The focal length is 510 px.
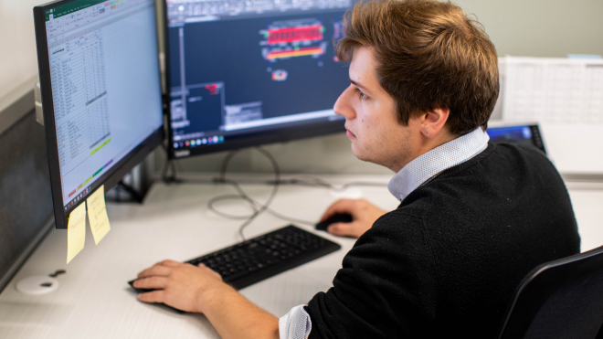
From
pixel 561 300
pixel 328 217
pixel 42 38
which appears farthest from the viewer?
pixel 328 217

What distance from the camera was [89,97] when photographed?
2.81 ft

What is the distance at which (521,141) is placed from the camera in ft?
4.55

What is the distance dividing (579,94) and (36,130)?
54.4 inches

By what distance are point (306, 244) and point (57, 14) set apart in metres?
0.63

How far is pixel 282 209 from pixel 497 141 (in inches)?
23.6

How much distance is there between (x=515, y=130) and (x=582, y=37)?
0.33 meters

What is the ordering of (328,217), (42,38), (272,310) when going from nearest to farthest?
(42,38), (272,310), (328,217)

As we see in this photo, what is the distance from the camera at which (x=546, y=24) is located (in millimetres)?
1421

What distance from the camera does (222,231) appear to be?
1.18 m

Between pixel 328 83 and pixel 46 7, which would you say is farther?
pixel 328 83

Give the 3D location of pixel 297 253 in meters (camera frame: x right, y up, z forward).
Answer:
(-0.01, -0.17, 1.05)

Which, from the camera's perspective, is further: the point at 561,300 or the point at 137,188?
the point at 137,188

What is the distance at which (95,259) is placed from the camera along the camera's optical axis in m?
1.04

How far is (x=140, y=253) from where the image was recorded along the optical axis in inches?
42.1

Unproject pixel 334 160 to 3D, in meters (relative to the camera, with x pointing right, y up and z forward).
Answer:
(0.10, 0.03, 1.54)

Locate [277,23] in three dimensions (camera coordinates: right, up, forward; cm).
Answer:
(-6, 35, 122)

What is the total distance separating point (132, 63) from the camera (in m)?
1.04

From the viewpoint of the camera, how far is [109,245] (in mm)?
1097

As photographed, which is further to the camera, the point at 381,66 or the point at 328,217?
the point at 328,217

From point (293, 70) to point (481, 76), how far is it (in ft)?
1.83

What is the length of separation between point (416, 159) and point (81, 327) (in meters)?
0.61

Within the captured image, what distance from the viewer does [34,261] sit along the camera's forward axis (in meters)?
1.02
